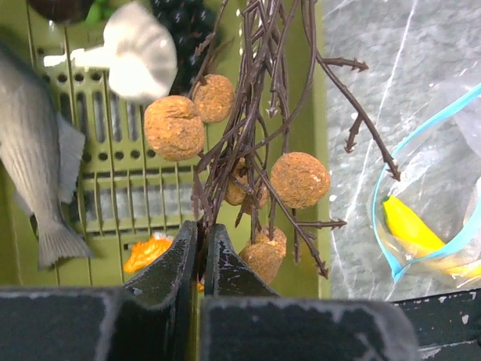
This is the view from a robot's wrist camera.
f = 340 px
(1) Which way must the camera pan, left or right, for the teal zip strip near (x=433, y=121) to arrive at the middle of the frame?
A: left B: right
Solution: B
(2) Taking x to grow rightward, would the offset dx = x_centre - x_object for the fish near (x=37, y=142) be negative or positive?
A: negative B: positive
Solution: B
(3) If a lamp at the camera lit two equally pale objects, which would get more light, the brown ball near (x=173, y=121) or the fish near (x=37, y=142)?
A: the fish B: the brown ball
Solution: B
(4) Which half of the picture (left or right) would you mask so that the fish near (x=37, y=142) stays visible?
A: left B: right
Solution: B
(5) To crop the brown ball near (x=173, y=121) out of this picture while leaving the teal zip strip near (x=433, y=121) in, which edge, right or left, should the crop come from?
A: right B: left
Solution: B
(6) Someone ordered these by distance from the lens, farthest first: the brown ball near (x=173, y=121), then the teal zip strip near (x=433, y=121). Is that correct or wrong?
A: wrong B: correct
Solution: A
